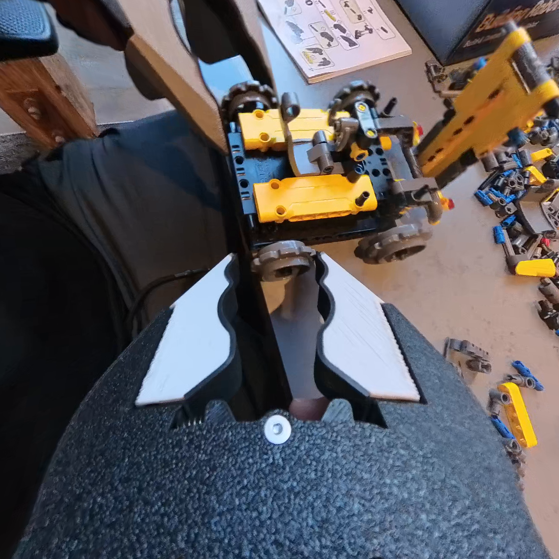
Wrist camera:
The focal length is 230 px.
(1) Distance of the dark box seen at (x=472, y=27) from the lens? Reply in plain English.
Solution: The depth at the dark box seen at (x=472, y=27) is 20.8 centimeters.
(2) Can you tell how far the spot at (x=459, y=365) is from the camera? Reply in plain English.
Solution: Relative to the camera, the spot at (x=459, y=365) sits at a depth of 16.7 centimeters.
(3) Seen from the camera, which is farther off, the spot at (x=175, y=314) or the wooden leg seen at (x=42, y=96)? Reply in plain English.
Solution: Between the spot at (x=175, y=314) and the wooden leg seen at (x=42, y=96), the greater distance from the camera belongs to the wooden leg seen at (x=42, y=96).
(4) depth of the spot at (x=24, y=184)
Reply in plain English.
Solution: Along the camera's viewing axis, the spot at (x=24, y=184) is 24.1 centimeters out.
